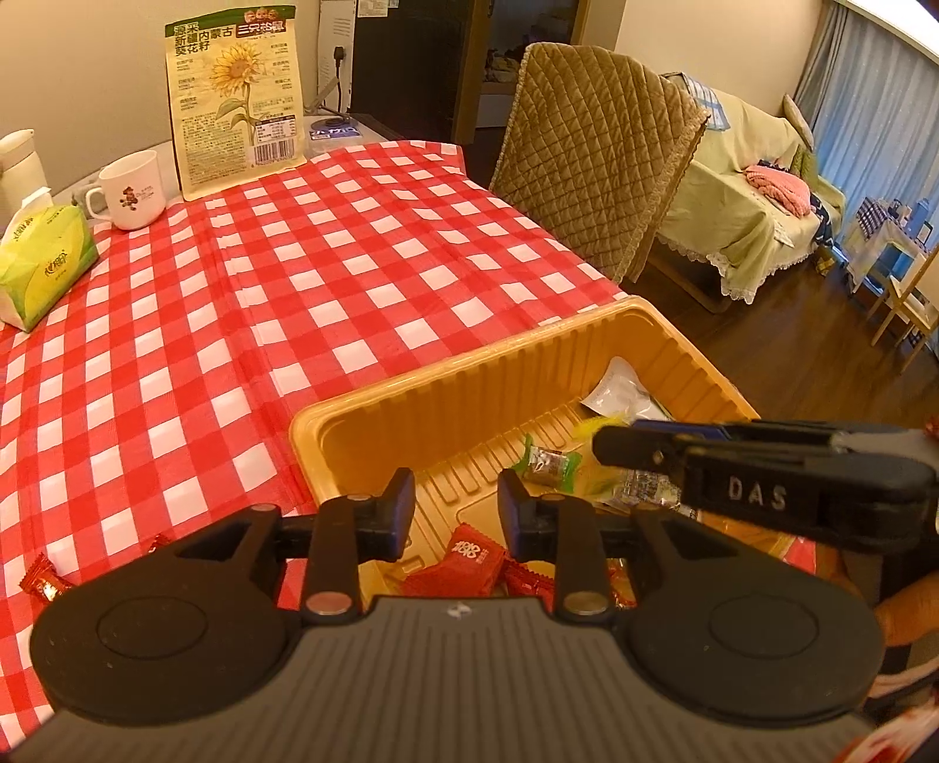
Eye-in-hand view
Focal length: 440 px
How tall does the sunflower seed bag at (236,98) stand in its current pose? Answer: 226mm
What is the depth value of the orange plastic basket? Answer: 273mm
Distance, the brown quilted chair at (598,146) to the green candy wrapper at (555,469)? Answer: 762mm
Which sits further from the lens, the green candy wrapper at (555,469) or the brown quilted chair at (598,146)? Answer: the brown quilted chair
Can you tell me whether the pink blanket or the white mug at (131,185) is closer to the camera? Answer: the white mug
